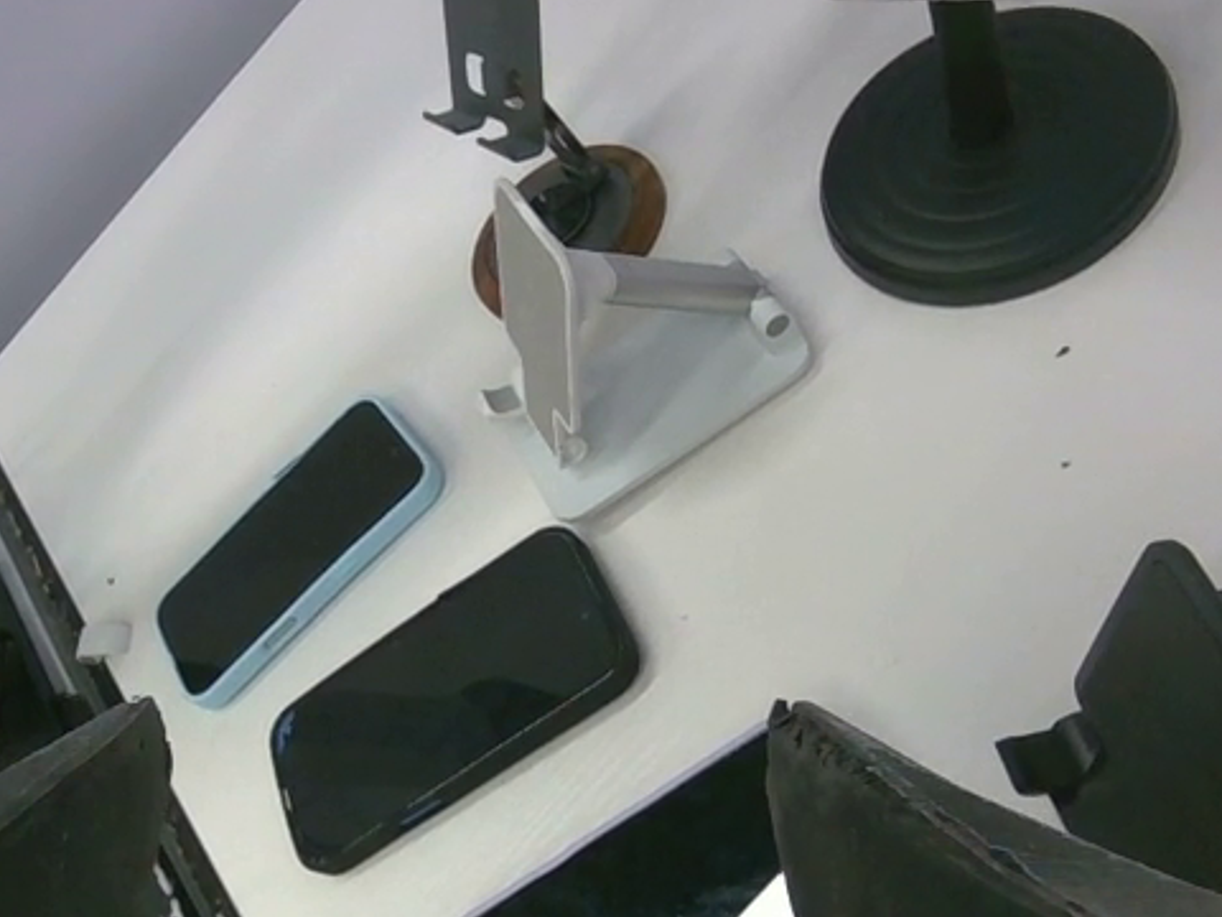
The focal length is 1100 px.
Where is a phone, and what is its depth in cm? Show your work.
Position in the image: (507, 661)
Endpoints: (282, 804), (610, 593)
Size in pixels = √((610 − 282)² + (804 − 593)²) = 390 px
Actual size ≈ 15.2 cm
Distance from the camera = focal length × actual size ÷ size in pixels = 1100 × 15.2 ÷ 390 = 42.9 cm
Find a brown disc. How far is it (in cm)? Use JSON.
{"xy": [650, 199], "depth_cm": 46.4}
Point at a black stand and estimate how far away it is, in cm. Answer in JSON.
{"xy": [1001, 151], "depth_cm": 36.9}
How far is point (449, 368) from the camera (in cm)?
49.6
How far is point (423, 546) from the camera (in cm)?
46.0
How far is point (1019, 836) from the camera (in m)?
0.10
